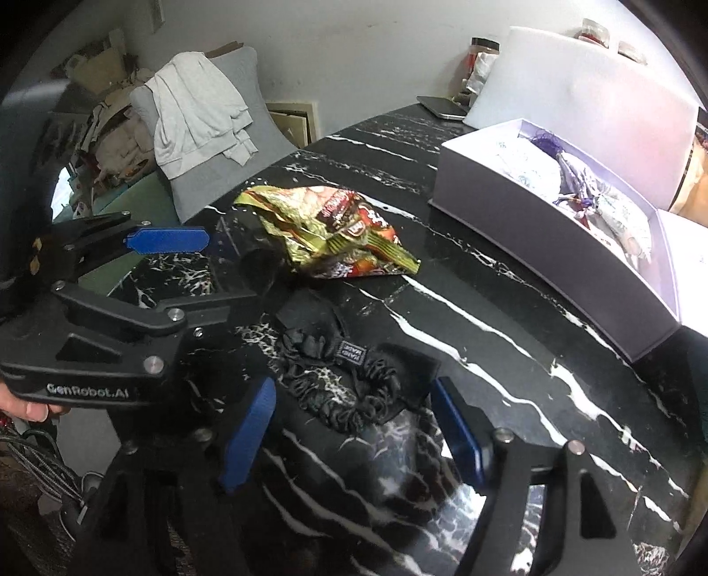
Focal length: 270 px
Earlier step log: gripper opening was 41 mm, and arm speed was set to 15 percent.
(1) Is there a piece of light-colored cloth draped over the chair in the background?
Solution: Yes, a light-colored cloth is draped over the chair.
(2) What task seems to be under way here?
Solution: Picking up items from a table
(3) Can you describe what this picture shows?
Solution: Grippers with blue-padded fingers are over a black marbled table holding a black scrunchie, a crumpled colorful wrapper and an open pale box, with a chair in the background.
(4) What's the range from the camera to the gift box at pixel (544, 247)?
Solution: around 15.5 cm
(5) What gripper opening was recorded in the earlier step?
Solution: 41 mm
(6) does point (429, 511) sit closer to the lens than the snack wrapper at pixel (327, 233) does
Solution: yes
